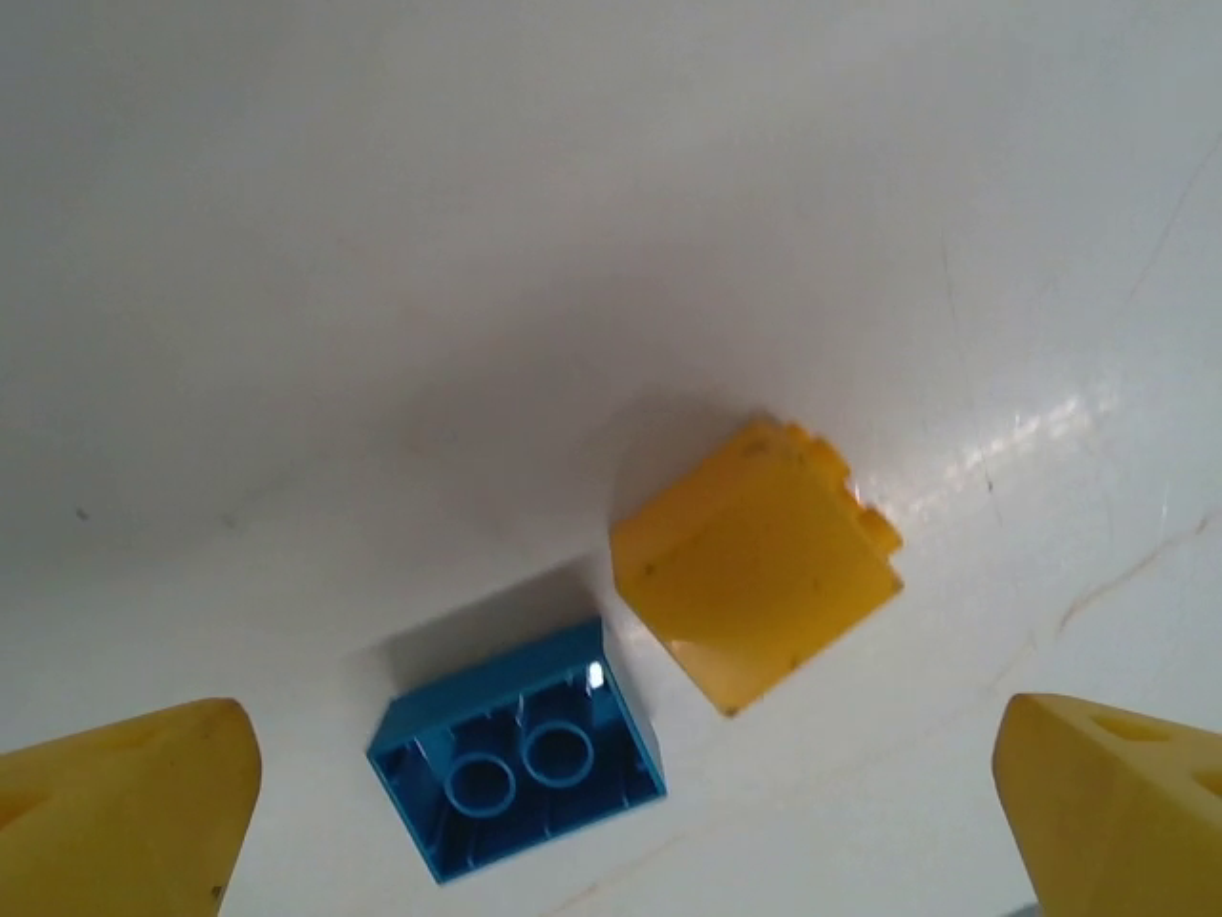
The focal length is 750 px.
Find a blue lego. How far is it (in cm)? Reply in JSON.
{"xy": [527, 746], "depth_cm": 13.9}
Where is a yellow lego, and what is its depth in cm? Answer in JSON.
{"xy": [753, 562], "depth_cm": 12.4}
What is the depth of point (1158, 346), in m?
0.152
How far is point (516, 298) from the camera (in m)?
0.144
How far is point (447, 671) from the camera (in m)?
0.159
